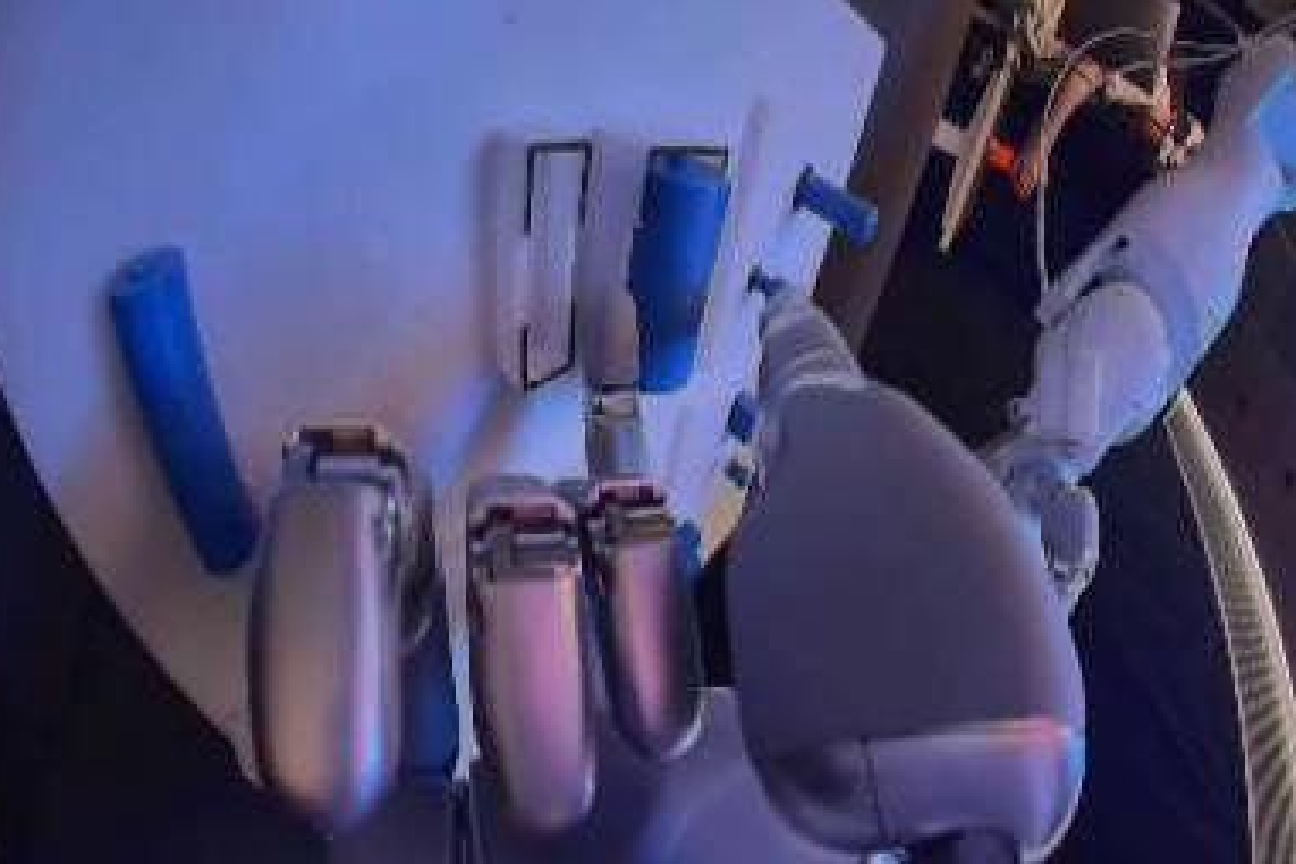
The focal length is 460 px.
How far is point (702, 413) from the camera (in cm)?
26.5
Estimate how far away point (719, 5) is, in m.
0.132
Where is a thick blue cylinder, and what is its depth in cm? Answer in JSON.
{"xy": [682, 202], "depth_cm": 12.3}
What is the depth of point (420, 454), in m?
0.114
